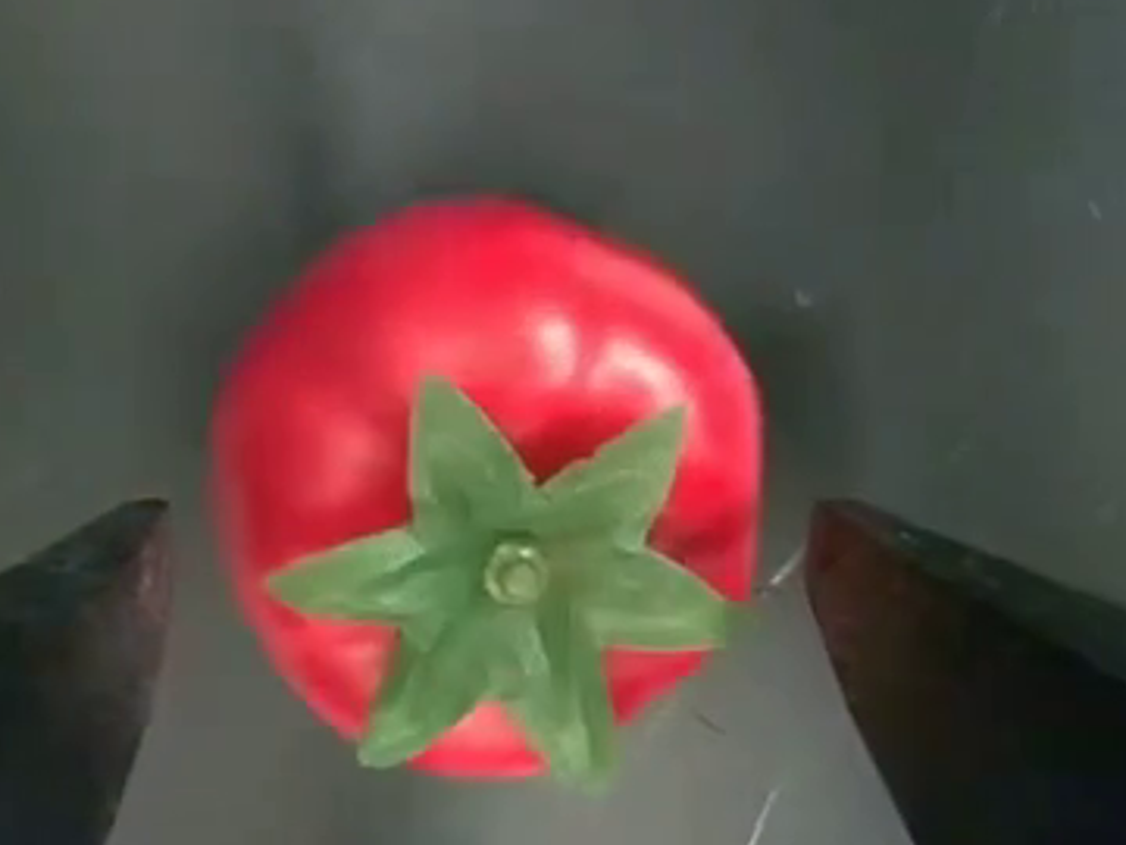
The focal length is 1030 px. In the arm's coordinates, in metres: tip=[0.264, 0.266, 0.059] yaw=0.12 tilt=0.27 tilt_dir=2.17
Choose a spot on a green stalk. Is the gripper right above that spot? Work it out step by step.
Green stalk: pixel (489, 464)
Where the gripper would land: (519, 562)
Error right in the picture ≈ -0.004 m
Error up in the picture ≈ 0.012 m
Picture right, in the arm's axes = (cos(yaw), sin(yaw)) = (cos(0.12), sin(0.12)) = (0.993, 0.120)
Picture up, in the arm's axes = (-sin(yaw), cos(yaw)) = (-0.120, 0.993)
Move = error right × picture right + error up × picture up = -0.004 × (0.993, 0.120) + 0.012 × (-0.120, 0.993) = (-0.005, 0.011) m
New position = tip + move = (0.264, 0.266) + (-0.005, 0.011) = (0.259, 0.277) m
Length of the move = √((-0.005)² + 0.011²) = 0.012 m
Lined up (within 0.02 m)? 0.012 < 0.02, so yes
